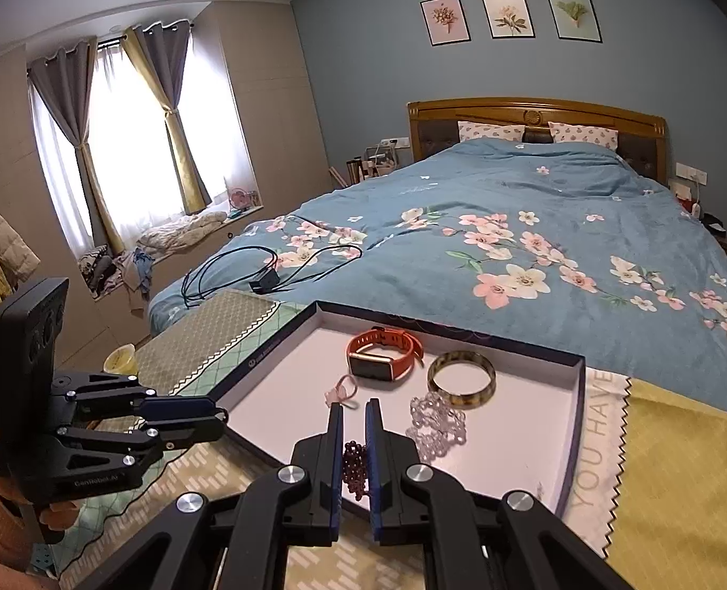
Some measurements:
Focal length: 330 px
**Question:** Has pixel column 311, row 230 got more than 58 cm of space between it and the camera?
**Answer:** yes

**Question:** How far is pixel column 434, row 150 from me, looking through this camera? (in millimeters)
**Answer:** around 2160 mm

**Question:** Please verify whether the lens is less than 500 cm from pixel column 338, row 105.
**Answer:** yes

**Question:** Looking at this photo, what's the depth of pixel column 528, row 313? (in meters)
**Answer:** around 0.452 m

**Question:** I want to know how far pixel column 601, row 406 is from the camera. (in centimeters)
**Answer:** around 21.7 cm

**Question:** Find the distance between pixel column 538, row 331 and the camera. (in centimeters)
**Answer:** around 42.2 cm

